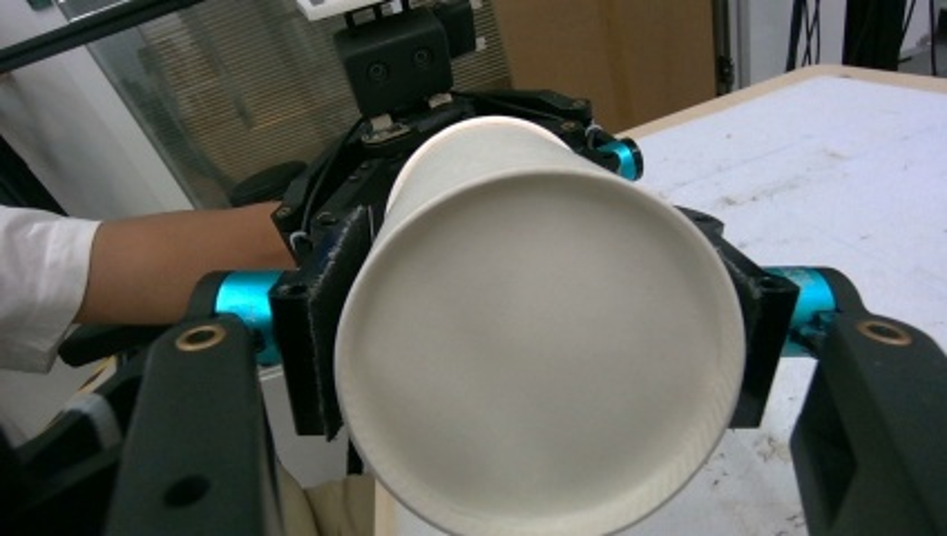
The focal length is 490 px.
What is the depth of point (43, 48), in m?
1.191
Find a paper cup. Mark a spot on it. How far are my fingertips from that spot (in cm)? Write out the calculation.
Where the fingertips would meet: pixel (511, 295), depth ≈ 11.2 cm
Paper cup: pixel (541, 340), depth ≈ 7.3 cm
Forward = object depth - fingertip depth = 7.3 - 11.2 = -3.9 cm
Right of the fingertips ≈ 0.2 cm
Down from the fingertips ≈ 0.4 cm
Straight-line distance = √(forward² + right² + down²) = √((-3.9)² + 0.2² + 0.4²) = 3.9 cm
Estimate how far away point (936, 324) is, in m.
0.232
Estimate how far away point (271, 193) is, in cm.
171.2
